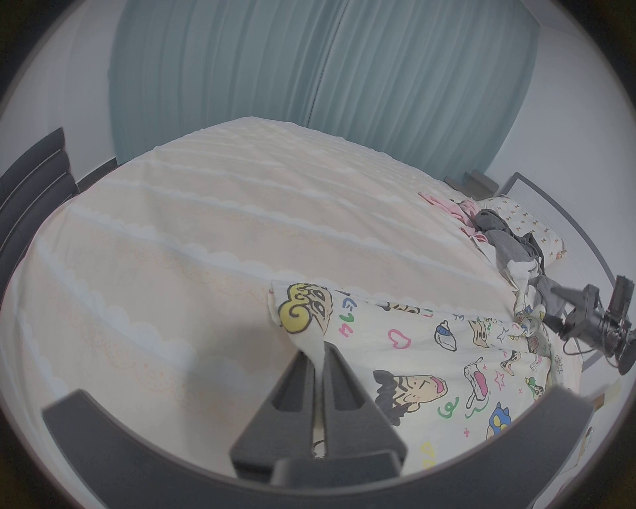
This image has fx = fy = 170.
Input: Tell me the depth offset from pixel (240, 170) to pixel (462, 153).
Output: 835mm.
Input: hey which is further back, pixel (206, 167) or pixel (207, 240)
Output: Pixel (206, 167).
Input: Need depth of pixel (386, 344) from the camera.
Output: 112mm.
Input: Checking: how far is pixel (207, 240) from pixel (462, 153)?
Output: 1871mm.
